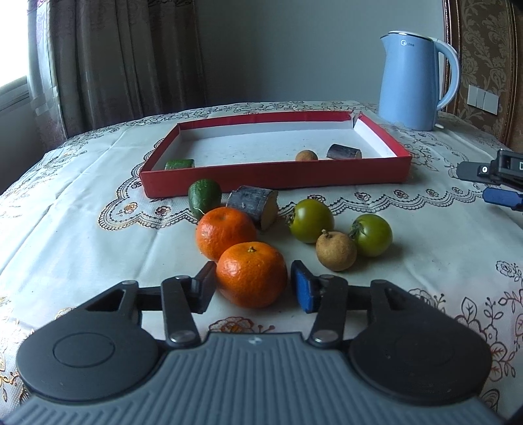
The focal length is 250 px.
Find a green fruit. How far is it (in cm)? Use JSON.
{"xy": [311, 217], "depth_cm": 18.1}
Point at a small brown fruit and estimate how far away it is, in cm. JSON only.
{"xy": [336, 251], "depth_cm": 15.7}
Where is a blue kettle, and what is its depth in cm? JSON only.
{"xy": [409, 96], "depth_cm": 42.2}
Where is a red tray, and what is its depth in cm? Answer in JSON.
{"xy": [253, 149], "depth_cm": 34.5}
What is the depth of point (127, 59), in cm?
73.1
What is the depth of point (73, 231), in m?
0.218
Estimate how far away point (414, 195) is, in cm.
24.0
